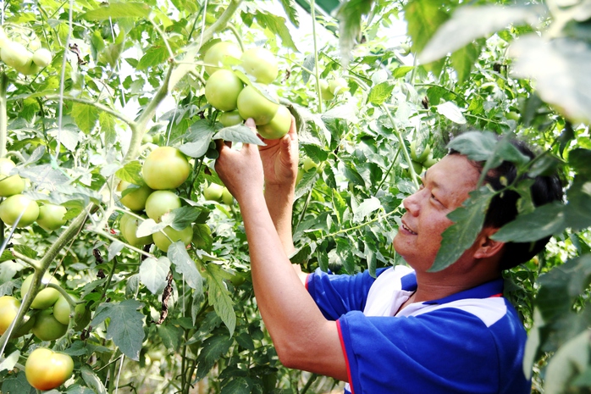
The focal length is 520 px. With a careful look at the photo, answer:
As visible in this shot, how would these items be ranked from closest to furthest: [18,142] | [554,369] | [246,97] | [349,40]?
1. [554,369]
2. [349,40]
3. [246,97]
4. [18,142]

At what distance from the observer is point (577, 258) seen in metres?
0.44

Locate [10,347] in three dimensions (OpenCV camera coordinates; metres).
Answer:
(-0.65, 0.34, 1.19)

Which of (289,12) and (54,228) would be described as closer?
(289,12)

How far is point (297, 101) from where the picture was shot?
217 centimetres

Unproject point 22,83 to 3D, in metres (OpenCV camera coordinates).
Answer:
(-0.77, -0.32, 1.46)

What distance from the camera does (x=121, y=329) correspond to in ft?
3.27

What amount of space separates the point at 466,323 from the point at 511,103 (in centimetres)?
125

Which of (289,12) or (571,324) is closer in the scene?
(571,324)

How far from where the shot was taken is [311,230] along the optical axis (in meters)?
1.39

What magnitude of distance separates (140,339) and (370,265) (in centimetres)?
62

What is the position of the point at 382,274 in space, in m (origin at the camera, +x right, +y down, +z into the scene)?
(0.25, 0.22, 1.49)

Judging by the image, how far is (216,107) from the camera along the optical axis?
0.92 m

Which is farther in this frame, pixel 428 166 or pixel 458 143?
pixel 428 166

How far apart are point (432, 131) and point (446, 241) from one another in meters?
1.20

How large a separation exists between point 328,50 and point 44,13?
1049 millimetres

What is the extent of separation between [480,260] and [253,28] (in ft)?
4.71

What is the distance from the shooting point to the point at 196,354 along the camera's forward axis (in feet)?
6.63

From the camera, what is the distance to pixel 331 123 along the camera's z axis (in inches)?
52.4

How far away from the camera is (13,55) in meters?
1.23

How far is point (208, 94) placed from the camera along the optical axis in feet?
2.98

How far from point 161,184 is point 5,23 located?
74 centimetres

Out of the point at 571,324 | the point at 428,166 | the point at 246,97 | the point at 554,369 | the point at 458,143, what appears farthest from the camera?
the point at 428,166
